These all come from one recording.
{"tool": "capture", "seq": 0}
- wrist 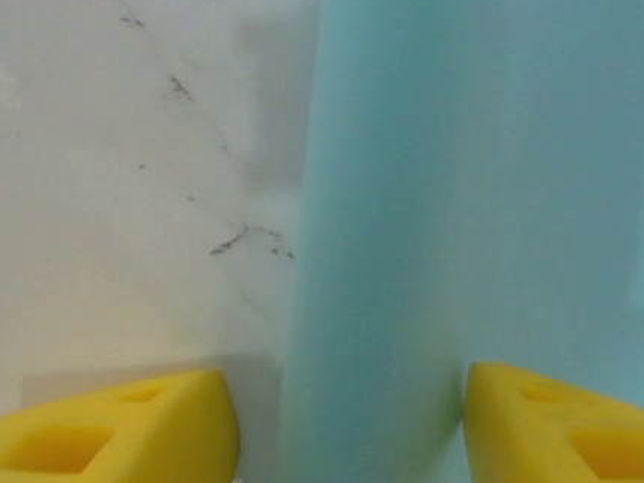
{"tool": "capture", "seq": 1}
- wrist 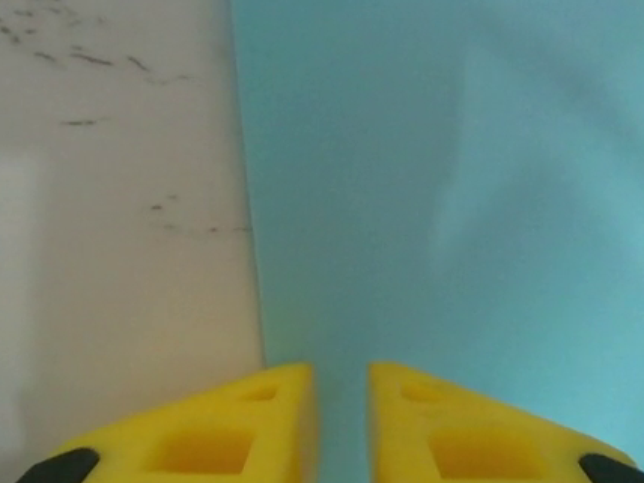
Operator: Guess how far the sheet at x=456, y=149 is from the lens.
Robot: 10.0 cm
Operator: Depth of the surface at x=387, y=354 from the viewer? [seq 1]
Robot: 10.1 cm
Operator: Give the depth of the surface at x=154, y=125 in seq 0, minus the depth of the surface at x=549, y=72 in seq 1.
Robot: -3.1 cm
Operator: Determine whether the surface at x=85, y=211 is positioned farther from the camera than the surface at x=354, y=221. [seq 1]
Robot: no
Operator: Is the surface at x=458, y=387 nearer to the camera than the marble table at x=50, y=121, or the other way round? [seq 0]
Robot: the marble table at x=50, y=121
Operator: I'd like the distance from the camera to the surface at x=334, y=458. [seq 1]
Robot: 10.0 cm
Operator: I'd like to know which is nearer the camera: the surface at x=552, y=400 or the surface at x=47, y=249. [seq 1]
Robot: the surface at x=47, y=249
